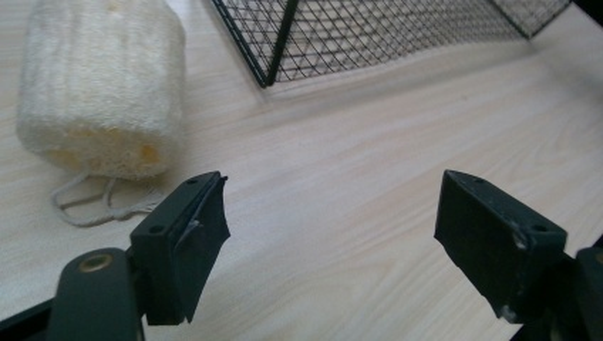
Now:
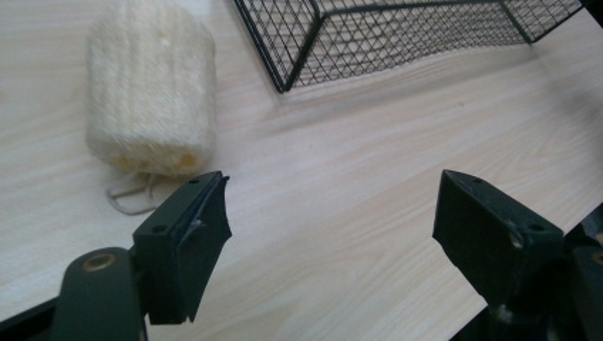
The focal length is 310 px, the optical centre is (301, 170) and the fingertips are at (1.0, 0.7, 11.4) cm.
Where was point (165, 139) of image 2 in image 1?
[111, 122]
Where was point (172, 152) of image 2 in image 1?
[126, 142]
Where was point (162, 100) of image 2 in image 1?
[109, 76]
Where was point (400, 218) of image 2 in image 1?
[408, 222]
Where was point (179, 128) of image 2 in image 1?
[130, 109]
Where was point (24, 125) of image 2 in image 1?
out of view
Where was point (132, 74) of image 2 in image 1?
[73, 47]
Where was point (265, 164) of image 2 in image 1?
[249, 164]
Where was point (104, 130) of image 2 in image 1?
[32, 111]
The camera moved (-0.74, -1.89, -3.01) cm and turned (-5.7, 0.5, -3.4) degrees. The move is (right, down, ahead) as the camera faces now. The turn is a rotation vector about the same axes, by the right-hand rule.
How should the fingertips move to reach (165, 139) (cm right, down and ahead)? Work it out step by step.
Match in image 1: (111, 122)
Lens distortion: small
With the camera's turn undone = (111, 122) rotated by (5.7, -0.5, 3.4) degrees = (107, 78)
Disparity in y = 78 - 139 = -61 px
Pixels from centre = 78 - 170 = -92 px
Depth = (focal length * move down - pixels from centre * move ahead) / disparity = (310 * (-1.89) - (-92) * (-3.01)) / (-61) = (-585.9 - 276.92) / (-61) = -862.82 / (-61) = 14.1 cm
Right of the camera = (x - centre x) * depth / focal length = (165 - 301) * 14.1 / 310 = -6.2 cm
Down from the camera = (y - centre y) * depth / focal length = (139 - 170) * 14.1 / 310 = -1.4 cm
Offset = (right, down, depth) - fingertips = (-6.2, -1.4, 14.1) - (1.0, 0.7, 11.4) = (-7.2, -2.1, 2.7) cm
Would closing now pinch that exact spot? no
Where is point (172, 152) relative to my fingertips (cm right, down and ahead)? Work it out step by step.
Match in image 1: (126, 142)
Lens distortion: small
With the camera's turn undone = (126, 142) rotated by (5.7, -0.5, 3.4) degrees = (123, 100)
Disparity in y = 100 - 152 = -52 px
Pixels from centre = 100 - 170 = -70 px
Depth = (focal length * move down - pixels from centre * move ahead) / disparity = (310 * (-1.89) - (-70) * (-3.01)) / (-52) = (-585.9 - 210.7) / (-52) = -796.6 / (-52) = 15.3 cm
Right of the camera = (x - centre x) * depth / focal length = (172 - 301) * 15.3 / 310 = -6.4 cm
Down from the camera = (y - centre y) * depth / focal length = (152 - 170) * 15.3 / 310 = -0.9 cm
Offset = (right, down, depth) - fingertips = (-6.4, -0.9, 15.3) - (1.0, 0.7, 11.4) = (-7.4, -1.6, 3.9) cm
Would closing now pinch that exact spot? no
